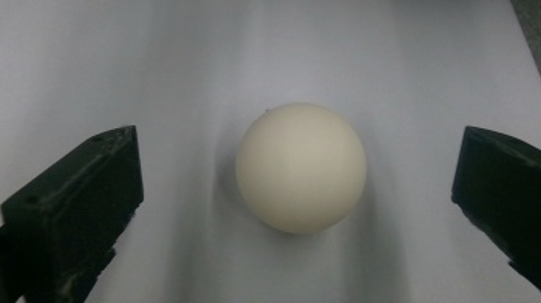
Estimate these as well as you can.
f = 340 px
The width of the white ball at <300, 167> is 3.8 centimeters.
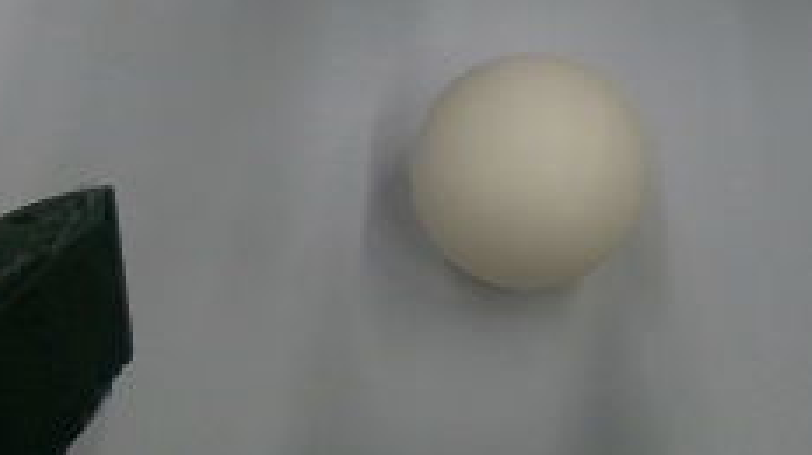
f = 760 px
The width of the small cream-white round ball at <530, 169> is 3.9 centimeters.
